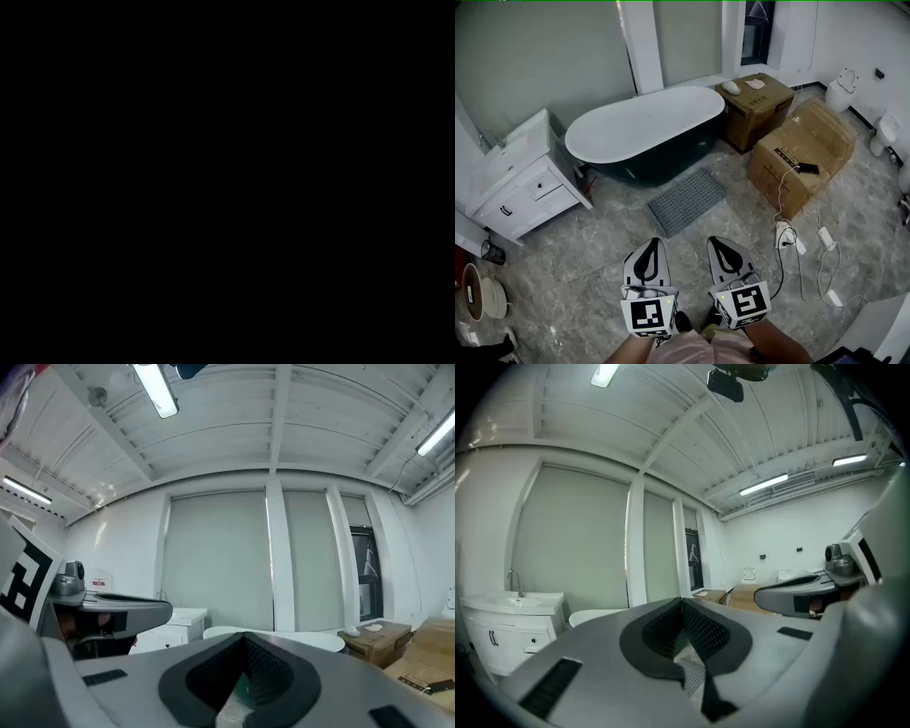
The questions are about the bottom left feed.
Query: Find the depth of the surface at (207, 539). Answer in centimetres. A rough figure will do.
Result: 190 centimetres
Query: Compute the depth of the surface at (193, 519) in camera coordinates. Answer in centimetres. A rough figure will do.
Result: 205 centimetres
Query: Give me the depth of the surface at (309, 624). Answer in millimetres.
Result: 1307 millimetres
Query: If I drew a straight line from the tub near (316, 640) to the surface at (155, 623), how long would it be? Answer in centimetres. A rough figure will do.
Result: 159 centimetres
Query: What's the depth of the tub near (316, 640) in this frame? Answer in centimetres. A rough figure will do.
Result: 98 centimetres
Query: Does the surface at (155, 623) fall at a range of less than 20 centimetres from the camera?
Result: Yes
